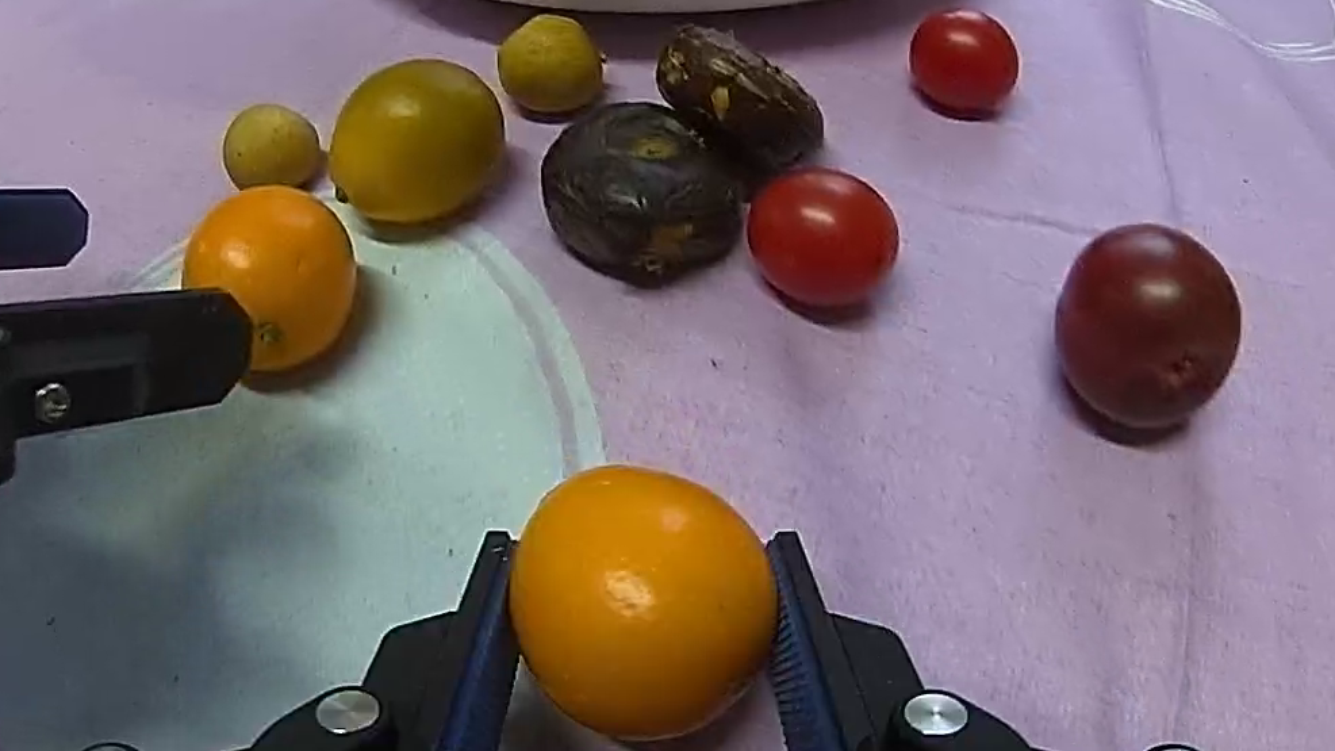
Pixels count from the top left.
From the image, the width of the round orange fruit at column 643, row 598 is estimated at 3.5 centimeters.
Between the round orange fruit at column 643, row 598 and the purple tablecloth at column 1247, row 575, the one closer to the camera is the round orange fruit.
